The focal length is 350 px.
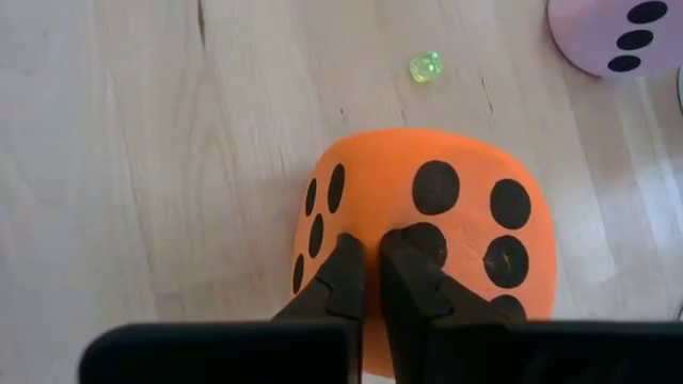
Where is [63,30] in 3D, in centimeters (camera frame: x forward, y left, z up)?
(12.3, 9.9, 5.9)

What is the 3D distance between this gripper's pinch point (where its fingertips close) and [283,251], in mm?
49

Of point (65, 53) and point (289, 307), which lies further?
point (65, 53)

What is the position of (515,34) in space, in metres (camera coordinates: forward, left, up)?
(0.197, -0.102, 0.091)

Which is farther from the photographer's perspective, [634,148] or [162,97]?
[634,148]

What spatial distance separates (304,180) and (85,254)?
84 mm

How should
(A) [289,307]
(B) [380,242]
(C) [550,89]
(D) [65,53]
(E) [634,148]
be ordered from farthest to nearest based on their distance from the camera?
(E) [634,148] → (C) [550,89] → (D) [65,53] → (B) [380,242] → (A) [289,307]

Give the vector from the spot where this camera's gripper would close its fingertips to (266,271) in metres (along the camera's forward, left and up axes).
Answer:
(0.032, 0.040, -0.014)

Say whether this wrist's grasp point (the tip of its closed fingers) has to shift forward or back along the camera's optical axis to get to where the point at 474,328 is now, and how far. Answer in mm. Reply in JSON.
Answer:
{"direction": "back", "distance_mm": 64}

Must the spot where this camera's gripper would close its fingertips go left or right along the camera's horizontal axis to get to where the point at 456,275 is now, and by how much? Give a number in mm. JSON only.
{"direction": "right", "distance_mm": 23}

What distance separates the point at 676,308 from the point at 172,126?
0.323 m

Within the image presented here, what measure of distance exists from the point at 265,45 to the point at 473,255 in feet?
0.387

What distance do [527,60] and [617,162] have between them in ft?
0.304

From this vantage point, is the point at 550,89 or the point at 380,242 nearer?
the point at 380,242

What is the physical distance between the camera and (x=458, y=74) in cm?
18.1

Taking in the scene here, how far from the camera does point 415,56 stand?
0.568ft

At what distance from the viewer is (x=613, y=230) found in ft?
0.703

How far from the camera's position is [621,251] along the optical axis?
0.216 metres

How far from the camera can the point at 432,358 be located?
0.195 ft

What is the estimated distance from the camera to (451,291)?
68 mm

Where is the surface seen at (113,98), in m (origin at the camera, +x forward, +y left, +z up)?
(0.127, 0.083, 0.035)

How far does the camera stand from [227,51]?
142 mm

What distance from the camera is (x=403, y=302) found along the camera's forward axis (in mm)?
73

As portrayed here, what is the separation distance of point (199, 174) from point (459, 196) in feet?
0.317

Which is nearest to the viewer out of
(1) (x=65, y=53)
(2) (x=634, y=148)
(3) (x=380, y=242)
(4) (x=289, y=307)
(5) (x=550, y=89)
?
(4) (x=289, y=307)

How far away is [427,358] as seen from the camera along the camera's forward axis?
62 mm
